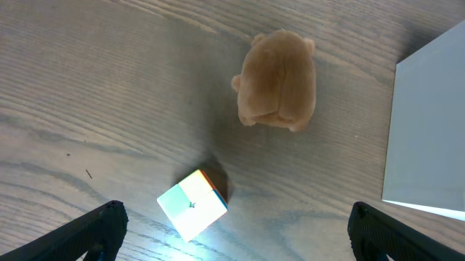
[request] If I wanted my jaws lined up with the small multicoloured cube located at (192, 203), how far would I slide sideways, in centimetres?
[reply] left: 3.9 cm
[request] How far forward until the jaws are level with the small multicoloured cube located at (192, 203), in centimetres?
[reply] 10.0 cm
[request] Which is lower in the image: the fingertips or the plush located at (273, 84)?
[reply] the fingertips
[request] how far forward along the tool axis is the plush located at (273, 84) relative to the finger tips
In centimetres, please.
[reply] 15.3 cm
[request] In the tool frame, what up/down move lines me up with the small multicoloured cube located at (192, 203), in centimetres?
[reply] down: 8.8 cm
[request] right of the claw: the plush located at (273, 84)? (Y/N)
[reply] Y
